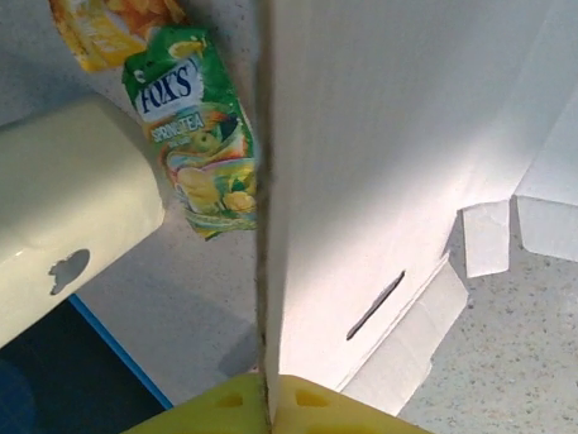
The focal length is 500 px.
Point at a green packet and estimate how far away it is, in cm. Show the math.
Pixel: (177, 82)
Opposite edges: (156, 34), (239, 228)
Size in pixels = sqrt((239 - 156)^2 + (228 - 34)^2) = 211 px
Actual size ≈ 15.5 cm
Depth = focal length * actual size / size in pixels = 500 * 15.5 / 211 = 36.7 cm
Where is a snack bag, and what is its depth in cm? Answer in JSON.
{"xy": [109, 0], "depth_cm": 33.7}
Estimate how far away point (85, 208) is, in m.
0.385
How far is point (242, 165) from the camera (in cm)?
34.2
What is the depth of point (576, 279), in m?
0.275
